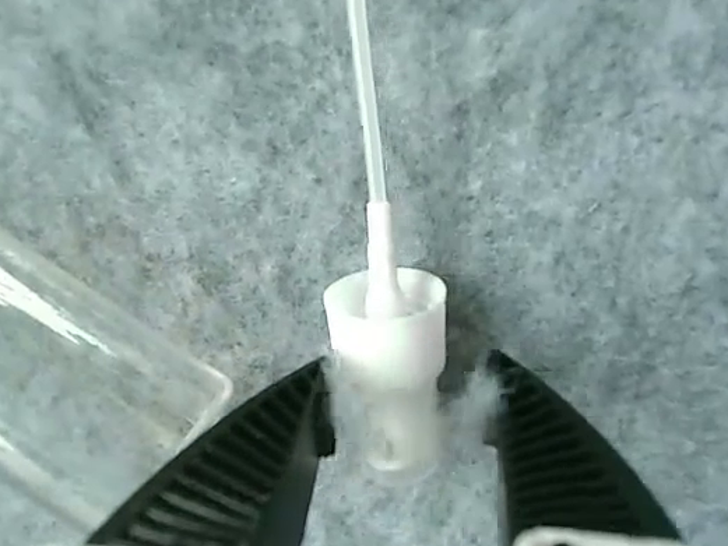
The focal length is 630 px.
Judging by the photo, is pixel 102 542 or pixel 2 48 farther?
pixel 2 48

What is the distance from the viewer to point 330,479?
0.155 metres

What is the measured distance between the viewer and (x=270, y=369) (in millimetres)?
147

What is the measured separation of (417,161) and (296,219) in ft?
0.093

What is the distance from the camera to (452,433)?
0.466 ft

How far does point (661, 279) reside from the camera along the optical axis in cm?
11.8

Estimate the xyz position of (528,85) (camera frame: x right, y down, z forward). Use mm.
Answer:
(29, -33, 113)

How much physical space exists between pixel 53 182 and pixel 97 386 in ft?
0.174

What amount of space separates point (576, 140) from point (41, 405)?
0.149m

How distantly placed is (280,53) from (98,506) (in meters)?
0.136

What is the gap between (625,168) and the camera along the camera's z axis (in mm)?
113

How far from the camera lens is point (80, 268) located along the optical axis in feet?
0.492

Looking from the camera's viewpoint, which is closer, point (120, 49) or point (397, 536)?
point (120, 49)

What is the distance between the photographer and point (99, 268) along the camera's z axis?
0.148 meters

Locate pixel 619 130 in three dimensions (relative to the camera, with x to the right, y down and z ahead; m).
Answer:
(0.045, -0.025, 0.112)

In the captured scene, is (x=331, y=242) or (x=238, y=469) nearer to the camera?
(x=238, y=469)

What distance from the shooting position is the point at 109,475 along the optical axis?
0.565 ft

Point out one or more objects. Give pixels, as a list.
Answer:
- clear bottle [44,367]
